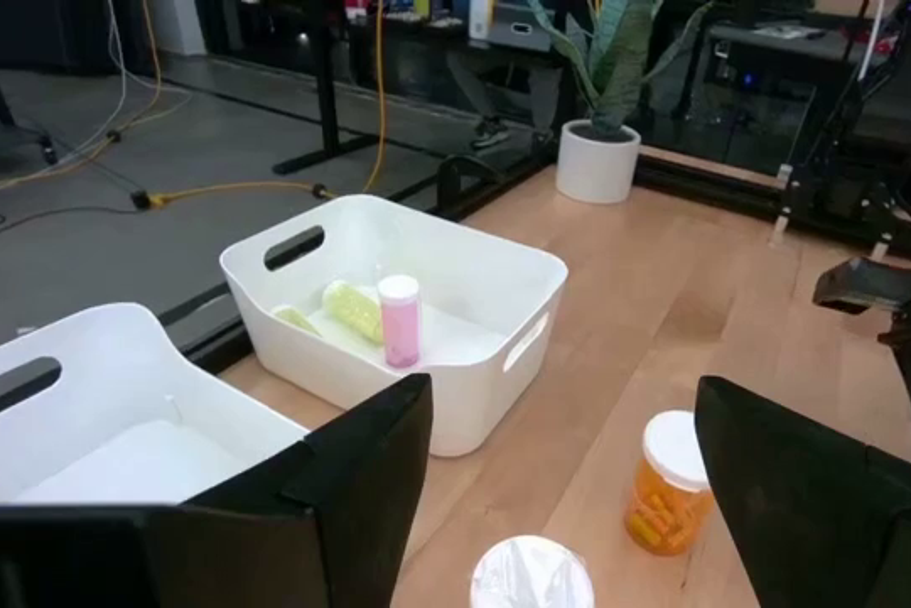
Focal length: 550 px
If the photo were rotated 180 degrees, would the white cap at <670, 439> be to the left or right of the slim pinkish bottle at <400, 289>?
left
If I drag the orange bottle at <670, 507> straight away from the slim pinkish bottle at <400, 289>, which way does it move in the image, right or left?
right
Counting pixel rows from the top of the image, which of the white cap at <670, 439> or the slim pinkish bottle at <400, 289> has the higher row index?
the white cap
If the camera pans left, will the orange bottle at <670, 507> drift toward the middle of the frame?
no
